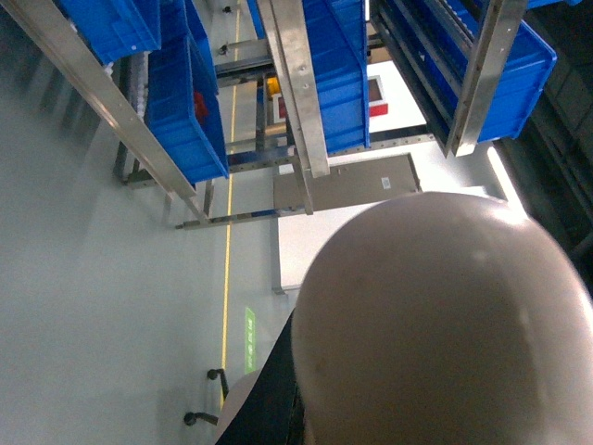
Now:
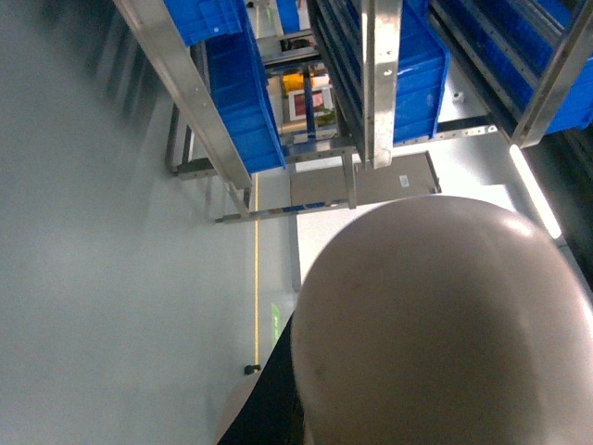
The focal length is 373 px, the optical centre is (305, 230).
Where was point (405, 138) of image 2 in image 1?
[340, 148]
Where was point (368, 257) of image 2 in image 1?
on the gripper
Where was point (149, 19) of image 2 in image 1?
[58, 40]
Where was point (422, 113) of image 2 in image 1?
[352, 124]
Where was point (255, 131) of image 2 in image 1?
[190, 143]
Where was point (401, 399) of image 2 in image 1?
on the gripper
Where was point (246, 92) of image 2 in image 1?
[177, 105]
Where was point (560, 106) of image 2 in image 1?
[483, 116]
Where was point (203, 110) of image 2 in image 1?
[131, 125]
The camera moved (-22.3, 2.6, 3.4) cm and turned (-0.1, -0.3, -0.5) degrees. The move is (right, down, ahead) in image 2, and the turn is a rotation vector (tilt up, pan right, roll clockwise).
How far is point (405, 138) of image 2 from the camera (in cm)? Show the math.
Match in image 1: (340, 148)
Lens distortion: small
Without the rotation = (340, 148) rotated by (0.1, 0.3, 0.5) degrees = (343, 148)
Shift in x = 343 − 405 = -62 px
Pixels from centre = 343 − 305 = 38 px
Depth = (focal length × move right − pixels from centre × move ahead) ÷ shift = (373 × (-22.3) − 38 × 3.4) ÷ (-62) = (-8317.9 − 129.2) ÷ (-62) = -8447.1 ÷ (-62) = 136.2 cm
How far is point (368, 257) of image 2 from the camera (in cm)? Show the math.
Match in image 1: it moves with the camera, so can't triangulate
Estimated depth ≈ 7.9 cm
